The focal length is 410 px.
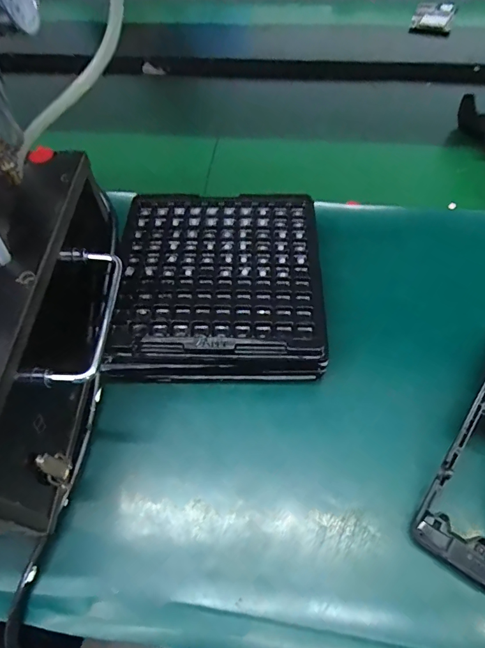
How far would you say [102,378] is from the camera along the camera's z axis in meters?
0.308

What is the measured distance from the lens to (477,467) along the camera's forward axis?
0.933ft

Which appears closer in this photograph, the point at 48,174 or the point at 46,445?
the point at 46,445

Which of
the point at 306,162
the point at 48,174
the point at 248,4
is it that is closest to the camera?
the point at 48,174

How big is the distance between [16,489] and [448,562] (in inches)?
9.83

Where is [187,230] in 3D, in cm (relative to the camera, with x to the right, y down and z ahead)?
(-4.6, -7.9, 35.1)

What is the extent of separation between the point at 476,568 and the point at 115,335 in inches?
10.61

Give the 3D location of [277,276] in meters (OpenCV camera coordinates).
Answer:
(0.027, -0.037, 0.320)

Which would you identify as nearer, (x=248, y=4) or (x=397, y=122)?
(x=397, y=122)

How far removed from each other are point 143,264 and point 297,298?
4.96 inches

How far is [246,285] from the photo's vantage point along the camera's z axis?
0.316 metres

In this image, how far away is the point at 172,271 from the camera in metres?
0.327

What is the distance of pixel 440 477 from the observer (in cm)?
25.8

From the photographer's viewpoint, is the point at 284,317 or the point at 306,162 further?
the point at 306,162

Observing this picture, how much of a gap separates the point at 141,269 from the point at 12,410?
0.147m

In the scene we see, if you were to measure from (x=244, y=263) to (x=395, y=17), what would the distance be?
2.653ft

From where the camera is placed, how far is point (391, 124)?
629 mm

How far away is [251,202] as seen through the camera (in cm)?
36.6

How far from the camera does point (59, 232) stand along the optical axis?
25.8 centimetres

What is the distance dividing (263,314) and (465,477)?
17.6 centimetres

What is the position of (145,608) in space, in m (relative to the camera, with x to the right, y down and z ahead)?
(-0.056, 0.163, 0.238)

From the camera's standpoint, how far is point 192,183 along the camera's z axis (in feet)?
1.818

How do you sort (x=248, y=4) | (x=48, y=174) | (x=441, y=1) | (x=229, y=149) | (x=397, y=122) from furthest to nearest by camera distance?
(x=248, y=4)
(x=441, y=1)
(x=397, y=122)
(x=229, y=149)
(x=48, y=174)
